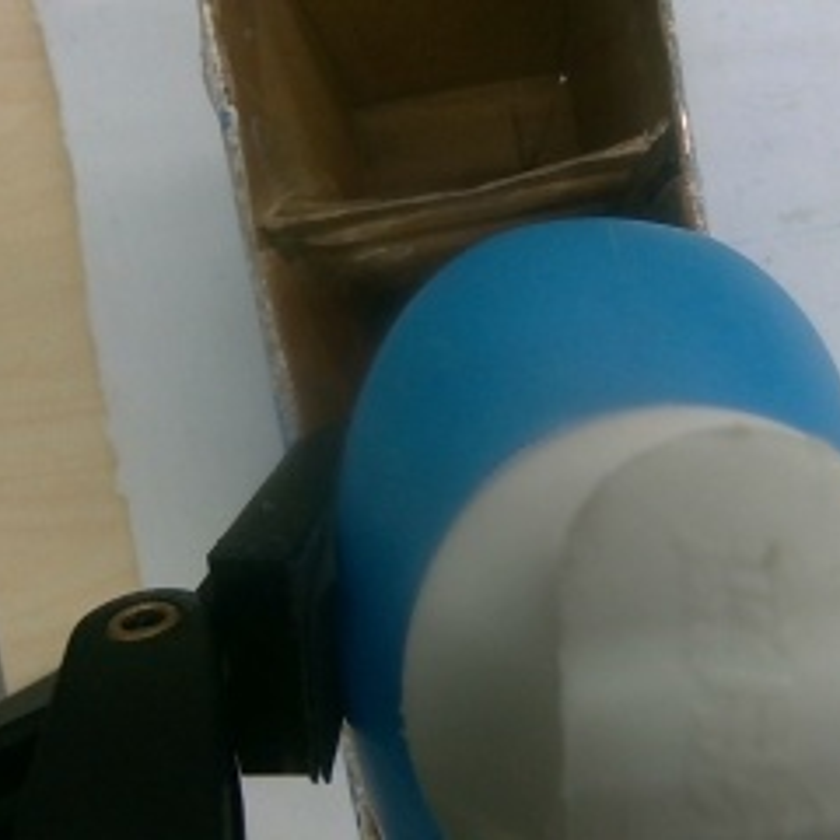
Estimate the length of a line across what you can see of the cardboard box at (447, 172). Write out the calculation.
Physical size ≈ 10.5 cm
Endpoints: (245, 218), (681, 119)
Apparent size = √((681 - 245)² + (218 - 119)²) = 447 px
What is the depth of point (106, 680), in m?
0.062
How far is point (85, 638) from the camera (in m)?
0.066
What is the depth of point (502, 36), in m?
0.300
